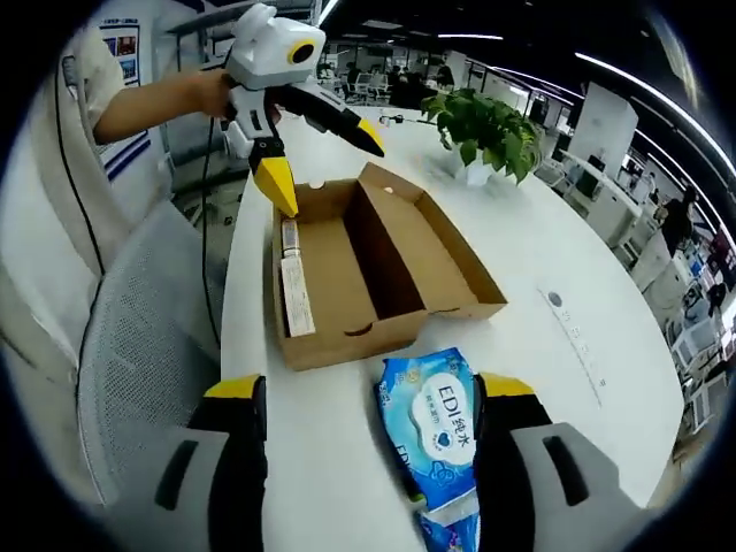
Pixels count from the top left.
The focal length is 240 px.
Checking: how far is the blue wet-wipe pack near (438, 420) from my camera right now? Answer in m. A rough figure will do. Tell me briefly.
Roughly 0.21 m.

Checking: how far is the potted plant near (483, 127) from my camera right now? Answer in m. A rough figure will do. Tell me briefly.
Roughly 0.49 m.

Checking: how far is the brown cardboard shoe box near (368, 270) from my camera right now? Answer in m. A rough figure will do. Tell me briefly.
Roughly 0.39 m.

